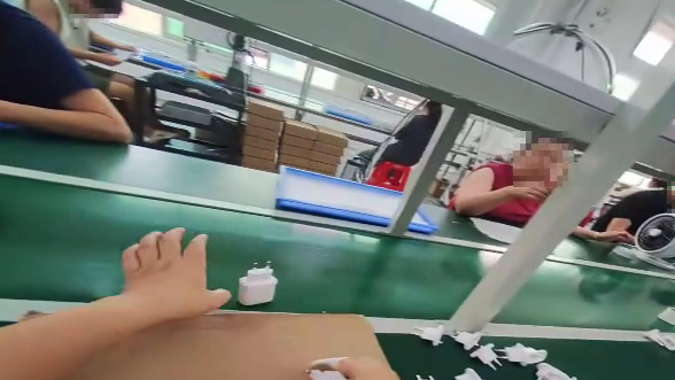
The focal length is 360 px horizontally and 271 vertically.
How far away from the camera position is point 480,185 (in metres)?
1.439

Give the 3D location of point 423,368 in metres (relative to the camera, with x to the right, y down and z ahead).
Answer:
(0.111, 0.307, 0.407)

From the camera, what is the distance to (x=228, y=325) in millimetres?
450

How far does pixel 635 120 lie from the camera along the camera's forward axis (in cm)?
38.1

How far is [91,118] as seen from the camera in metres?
1.089

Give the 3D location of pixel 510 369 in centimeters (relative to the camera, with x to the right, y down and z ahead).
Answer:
(25.4, 34.2, 43.4)

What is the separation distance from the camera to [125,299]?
14.00 inches

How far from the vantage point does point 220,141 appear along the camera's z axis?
12.309ft

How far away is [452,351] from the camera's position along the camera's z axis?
454 millimetres

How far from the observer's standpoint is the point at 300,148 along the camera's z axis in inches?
137.66

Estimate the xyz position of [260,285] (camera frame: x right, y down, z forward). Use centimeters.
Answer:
(-10.8, 17.2, 49.2)

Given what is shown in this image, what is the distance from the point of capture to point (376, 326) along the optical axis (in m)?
0.486
